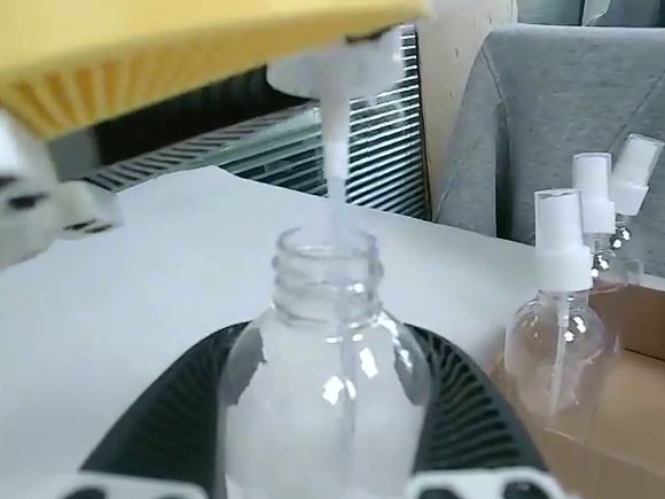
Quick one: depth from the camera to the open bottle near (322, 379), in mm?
~100 millimeters.

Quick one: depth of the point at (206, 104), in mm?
~96 millimeters.

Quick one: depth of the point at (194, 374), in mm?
~103 millimeters.

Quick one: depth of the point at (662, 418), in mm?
~296 millimeters.

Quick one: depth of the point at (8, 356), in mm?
~379 millimeters.

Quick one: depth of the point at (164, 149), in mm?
~98 millimeters.

